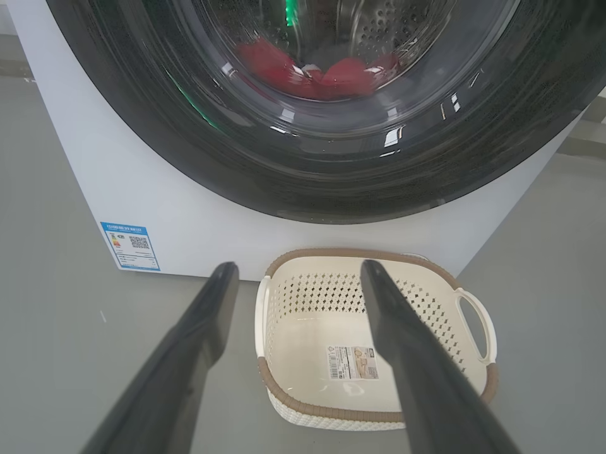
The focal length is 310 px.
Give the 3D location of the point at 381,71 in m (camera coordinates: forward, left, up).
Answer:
(0.386, -0.097, 0.190)

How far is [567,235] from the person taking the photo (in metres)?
0.85

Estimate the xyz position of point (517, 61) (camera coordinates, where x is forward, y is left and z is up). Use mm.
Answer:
(279, -193, 150)

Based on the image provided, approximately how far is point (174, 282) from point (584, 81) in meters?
0.62

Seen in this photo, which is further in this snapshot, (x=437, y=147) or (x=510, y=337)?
(x=510, y=337)

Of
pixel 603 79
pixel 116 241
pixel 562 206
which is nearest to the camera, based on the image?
pixel 603 79

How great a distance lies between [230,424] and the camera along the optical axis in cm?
41.5

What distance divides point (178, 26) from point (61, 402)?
1.647ft

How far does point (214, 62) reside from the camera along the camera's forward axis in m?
0.33

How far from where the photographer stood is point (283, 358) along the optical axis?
0.49 meters

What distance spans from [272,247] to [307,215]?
128 millimetres

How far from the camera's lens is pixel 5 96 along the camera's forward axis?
1.00m

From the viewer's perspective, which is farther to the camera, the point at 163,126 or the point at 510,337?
the point at 510,337

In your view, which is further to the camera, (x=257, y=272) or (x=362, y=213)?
(x=257, y=272)

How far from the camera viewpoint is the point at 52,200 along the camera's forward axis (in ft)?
2.24

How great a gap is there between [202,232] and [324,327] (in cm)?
26.6

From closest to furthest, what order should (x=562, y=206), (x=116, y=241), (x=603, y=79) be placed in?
(x=603, y=79) → (x=116, y=241) → (x=562, y=206)

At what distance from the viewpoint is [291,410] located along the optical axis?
30.9 cm

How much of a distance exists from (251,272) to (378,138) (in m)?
0.32

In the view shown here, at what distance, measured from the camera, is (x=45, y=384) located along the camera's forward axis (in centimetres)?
41.6

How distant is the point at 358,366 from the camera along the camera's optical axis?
1.626ft

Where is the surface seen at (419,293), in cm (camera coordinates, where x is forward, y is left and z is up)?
(51.0, -19.5, -11.2)

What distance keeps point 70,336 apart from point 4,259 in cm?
23.8
